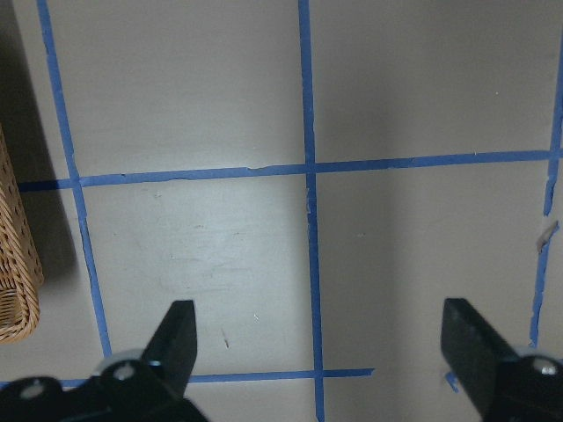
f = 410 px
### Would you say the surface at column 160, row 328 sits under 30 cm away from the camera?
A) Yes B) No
A

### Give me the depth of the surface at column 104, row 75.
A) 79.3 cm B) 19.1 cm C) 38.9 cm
C

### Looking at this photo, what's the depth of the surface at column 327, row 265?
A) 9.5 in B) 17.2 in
B

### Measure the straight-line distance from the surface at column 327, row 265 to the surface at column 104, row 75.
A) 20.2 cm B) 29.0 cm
B

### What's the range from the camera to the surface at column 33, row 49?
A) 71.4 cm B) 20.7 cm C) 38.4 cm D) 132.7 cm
C

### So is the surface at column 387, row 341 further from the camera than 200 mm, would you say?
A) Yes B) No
A

